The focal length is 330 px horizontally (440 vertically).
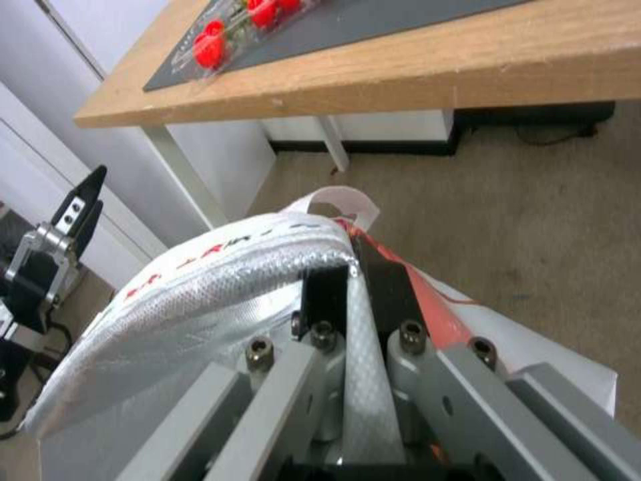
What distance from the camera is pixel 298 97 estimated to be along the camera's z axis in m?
0.263

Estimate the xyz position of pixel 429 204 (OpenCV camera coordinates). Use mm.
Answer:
(358, -93, 1082)

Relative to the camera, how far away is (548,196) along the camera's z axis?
0.903 meters

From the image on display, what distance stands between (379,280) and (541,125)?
3.783 ft

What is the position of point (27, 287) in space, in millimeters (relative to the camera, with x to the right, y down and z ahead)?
(-251, 29, 273)

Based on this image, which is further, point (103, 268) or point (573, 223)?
point (103, 268)

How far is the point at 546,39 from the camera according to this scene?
0.152m

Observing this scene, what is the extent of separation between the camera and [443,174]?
43.76 inches

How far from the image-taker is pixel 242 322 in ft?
0.447

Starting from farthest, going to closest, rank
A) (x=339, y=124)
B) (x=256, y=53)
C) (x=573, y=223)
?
(x=339, y=124), (x=573, y=223), (x=256, y=53)

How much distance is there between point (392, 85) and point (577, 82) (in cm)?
9.5

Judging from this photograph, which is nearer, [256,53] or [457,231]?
[256,53]

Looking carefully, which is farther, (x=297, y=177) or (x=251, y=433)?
(x=297, y=177)

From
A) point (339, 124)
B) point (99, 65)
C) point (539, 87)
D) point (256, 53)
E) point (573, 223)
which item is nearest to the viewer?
point (539, 87)

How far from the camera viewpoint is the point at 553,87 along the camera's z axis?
149 mm

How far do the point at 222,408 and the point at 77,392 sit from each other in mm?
132

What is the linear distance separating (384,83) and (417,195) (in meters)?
0.962

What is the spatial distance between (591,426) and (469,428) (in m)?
0.022

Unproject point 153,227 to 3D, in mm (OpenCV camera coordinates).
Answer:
(-701, -45, 1337)

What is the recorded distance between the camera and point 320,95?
9.68 inches

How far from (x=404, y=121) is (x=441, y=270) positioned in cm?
43.5

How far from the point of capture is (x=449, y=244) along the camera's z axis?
3.203 ft

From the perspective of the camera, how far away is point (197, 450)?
0.218 ft
